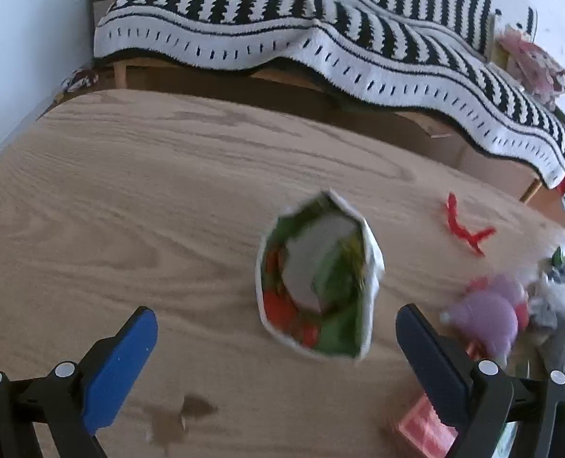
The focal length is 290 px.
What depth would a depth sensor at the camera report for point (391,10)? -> Roughly 83.6 cm.
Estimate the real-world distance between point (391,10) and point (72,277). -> Around 123.9 cm, point to point.
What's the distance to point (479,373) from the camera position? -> Maybe 6.1 cm.
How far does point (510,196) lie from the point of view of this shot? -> Approximately 31.6 cm.
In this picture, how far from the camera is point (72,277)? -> It's about 15.8 cm away.
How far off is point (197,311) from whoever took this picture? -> 16.6 cm, roughly.
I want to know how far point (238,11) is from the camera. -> Around 56.3 cm.
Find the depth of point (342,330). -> I'd say 14.7 cm.
